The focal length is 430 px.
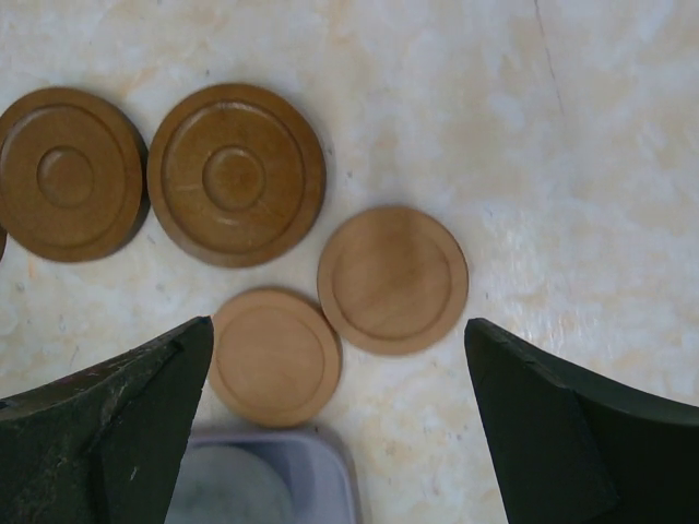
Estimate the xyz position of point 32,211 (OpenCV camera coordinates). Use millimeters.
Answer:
(-205, -35, 273)

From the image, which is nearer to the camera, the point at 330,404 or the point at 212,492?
the point at 212,492

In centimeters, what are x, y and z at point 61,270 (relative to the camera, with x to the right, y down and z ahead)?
(-19.4, 0.3, 28.6)

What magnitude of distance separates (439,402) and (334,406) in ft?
0.218

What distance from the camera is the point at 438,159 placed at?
0.248m

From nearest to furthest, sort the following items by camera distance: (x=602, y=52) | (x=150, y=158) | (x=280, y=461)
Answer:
(x=602, y=52) < (x=150, y=158) < (x=280, y=461)

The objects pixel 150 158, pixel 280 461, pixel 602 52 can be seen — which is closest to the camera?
pixel 602 52

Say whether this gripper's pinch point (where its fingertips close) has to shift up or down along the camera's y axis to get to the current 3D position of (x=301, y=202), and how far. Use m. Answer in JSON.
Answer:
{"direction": "up", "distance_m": 0.057}

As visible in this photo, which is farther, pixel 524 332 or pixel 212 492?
pixel 524 332

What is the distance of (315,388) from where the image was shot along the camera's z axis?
0.269 meters

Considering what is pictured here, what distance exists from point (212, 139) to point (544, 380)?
22.8cm

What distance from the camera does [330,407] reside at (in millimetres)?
276

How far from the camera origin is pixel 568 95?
23.5 cm

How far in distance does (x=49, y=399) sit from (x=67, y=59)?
27.4 cm

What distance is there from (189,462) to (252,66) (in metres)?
0.237

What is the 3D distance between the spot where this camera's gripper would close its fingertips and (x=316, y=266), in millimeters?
119

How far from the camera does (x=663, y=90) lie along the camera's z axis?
22.9cm

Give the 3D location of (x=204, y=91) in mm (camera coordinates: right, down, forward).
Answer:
(-84, -102, 248)

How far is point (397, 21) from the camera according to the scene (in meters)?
0.241

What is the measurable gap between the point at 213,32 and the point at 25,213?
0.167 m

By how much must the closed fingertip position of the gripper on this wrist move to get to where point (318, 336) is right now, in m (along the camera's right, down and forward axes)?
(-0.015, 0.024, 0.115)

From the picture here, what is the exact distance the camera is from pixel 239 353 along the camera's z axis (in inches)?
10.75

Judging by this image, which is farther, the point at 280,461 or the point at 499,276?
the point at 280,461

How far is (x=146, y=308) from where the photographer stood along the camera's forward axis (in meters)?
0.282

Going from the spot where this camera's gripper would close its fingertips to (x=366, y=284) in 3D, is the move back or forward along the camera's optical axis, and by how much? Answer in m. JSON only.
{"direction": "forward", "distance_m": 0.108}

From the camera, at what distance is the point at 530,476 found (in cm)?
9.8

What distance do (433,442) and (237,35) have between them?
277 mm
